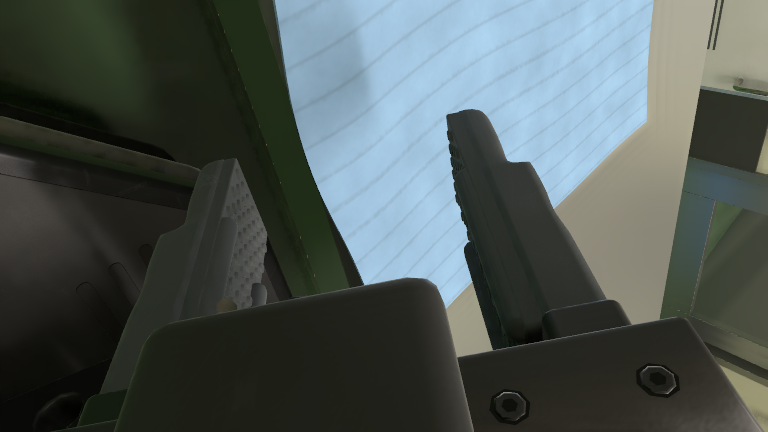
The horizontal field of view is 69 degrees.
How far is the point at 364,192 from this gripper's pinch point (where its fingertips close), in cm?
5.6

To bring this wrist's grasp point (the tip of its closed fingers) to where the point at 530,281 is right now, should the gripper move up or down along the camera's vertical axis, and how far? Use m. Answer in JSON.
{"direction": "down", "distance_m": 0.022}

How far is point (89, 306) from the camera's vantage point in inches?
14.49

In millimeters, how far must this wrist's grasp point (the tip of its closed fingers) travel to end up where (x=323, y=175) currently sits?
44

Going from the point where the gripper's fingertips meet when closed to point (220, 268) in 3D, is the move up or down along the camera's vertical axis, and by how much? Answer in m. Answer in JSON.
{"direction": "down", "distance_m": 0.022}

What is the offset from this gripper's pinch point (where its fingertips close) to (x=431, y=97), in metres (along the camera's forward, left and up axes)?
(0.066, -0.028, 0.037)

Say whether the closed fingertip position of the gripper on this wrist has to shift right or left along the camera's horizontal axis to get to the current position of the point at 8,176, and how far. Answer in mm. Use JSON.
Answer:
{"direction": "left", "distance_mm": 201}

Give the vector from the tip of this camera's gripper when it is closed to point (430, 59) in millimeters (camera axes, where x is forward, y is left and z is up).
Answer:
(58, -27, 50)

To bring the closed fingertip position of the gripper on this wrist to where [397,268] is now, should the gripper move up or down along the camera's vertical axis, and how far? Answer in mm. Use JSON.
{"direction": "down", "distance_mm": 34}

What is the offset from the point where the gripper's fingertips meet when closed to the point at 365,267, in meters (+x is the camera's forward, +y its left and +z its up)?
(0.072, -0.002, -0.032)

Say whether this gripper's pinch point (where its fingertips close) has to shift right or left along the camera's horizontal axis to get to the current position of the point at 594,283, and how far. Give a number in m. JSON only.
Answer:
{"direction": "right", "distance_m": 0.044}

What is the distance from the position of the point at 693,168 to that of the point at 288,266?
67.98 inches

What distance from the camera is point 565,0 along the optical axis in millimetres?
269

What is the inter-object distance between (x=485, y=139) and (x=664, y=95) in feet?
1.100

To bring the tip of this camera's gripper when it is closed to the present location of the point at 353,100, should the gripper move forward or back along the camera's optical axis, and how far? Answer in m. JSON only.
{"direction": "forward", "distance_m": 0.036}

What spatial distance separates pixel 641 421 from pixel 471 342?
0.267 metres

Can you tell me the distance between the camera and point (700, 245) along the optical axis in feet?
7.030

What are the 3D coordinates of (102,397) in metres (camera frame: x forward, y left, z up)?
(0.090, 0.046, -0.030)

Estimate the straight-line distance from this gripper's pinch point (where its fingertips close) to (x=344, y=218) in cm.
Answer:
5.6

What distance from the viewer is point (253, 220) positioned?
15.4cm
